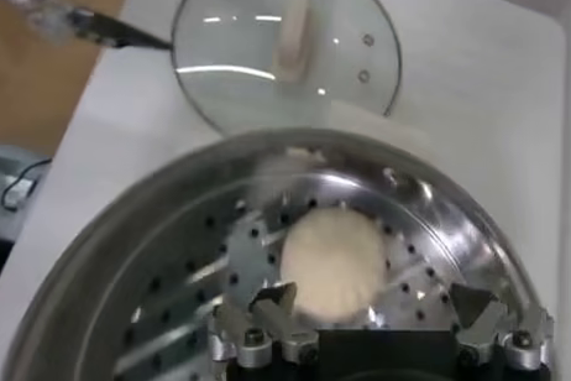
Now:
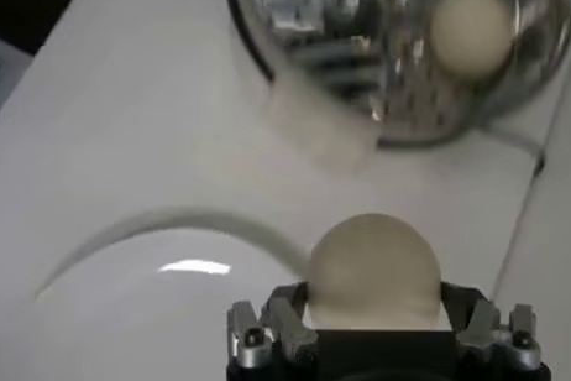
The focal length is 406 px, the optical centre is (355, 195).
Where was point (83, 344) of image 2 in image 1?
out of view
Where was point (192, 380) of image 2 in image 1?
out of view
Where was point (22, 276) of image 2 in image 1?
out of view
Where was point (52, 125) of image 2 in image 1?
out of view
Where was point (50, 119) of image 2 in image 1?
out of view
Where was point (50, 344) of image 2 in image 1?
out of view
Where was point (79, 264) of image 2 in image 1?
out of view
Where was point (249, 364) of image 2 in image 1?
on the gripper
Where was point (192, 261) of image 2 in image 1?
out of view
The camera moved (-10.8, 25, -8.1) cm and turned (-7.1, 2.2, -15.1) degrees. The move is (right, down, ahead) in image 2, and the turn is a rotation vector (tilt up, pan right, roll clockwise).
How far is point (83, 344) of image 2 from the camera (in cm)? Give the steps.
Match in image 1: out of view, so can't triangulate
Depth ≈ 40.1 cm
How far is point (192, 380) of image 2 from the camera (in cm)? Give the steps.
Match in image 1: out of view, so can't triangulate
Depth ≈ 43.0 cm
